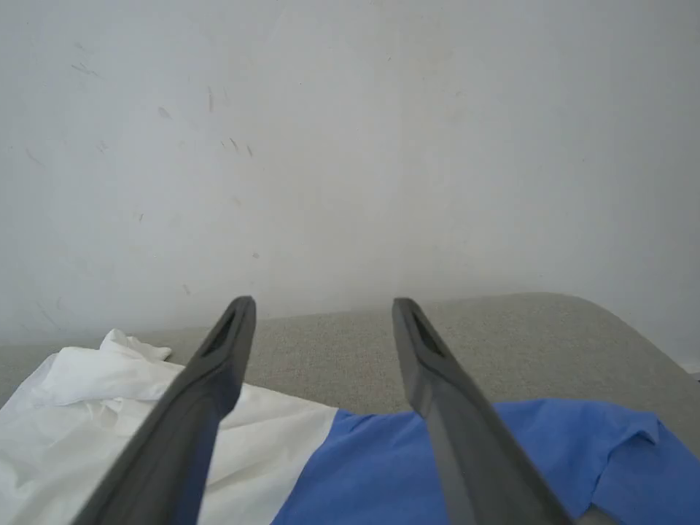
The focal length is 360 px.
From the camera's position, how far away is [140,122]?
0.439 m

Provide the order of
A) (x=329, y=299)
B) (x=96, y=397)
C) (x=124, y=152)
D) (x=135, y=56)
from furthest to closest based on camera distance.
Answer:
1. (x=329, y=299)
2. (x=124, y=152)
3. (x=135, y=56)
4. (x=96, y=397)

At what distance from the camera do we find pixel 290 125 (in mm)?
448

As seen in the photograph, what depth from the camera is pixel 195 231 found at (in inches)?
20.15

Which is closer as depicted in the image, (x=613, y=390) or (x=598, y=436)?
(x=598, y=436)

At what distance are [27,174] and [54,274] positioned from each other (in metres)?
0.162

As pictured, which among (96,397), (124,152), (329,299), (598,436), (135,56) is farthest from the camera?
(329,299)

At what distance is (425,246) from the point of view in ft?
1.749

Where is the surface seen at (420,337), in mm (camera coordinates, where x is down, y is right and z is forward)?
(19, 18, 94)

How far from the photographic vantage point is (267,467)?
0.247 m

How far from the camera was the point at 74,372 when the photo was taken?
1.008ft

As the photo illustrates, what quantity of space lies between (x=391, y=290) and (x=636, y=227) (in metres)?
0.355

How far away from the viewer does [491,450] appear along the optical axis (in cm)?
6.7

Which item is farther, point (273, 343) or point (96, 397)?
point (273, 343)

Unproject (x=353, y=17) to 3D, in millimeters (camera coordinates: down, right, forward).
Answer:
(-272, 3, 397)

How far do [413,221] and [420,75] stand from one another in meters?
0.183

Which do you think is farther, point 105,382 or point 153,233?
point 153,233

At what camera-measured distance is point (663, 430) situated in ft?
0.866

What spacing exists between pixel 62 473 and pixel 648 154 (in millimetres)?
701

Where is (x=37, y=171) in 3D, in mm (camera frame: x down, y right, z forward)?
(-126, -432, 461)

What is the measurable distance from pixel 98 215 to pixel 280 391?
389 millimetres

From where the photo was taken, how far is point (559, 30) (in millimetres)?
409
